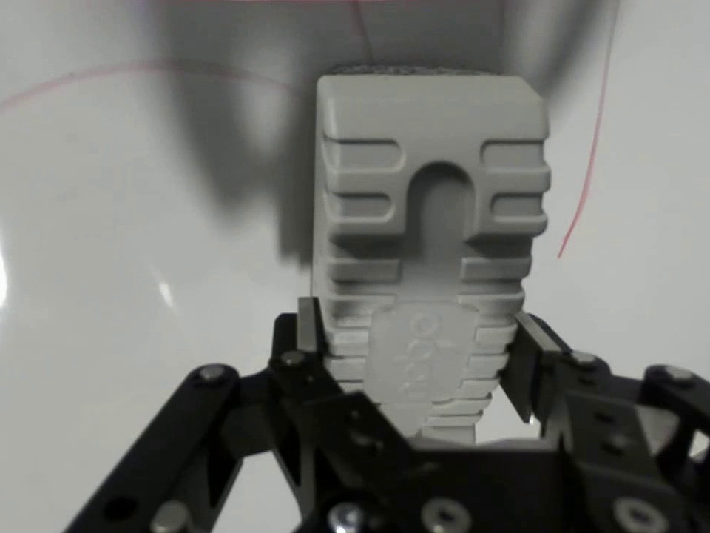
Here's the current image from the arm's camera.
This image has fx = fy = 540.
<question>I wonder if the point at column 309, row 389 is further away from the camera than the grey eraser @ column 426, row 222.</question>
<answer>no</answer>
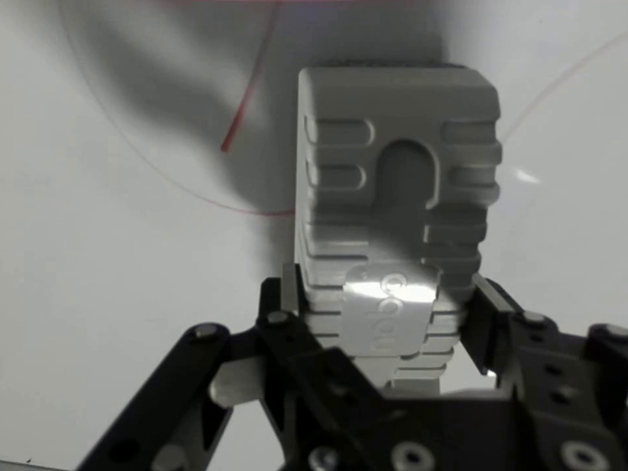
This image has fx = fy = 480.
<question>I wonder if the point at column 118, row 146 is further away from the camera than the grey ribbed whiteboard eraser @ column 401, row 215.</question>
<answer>yes</answer>
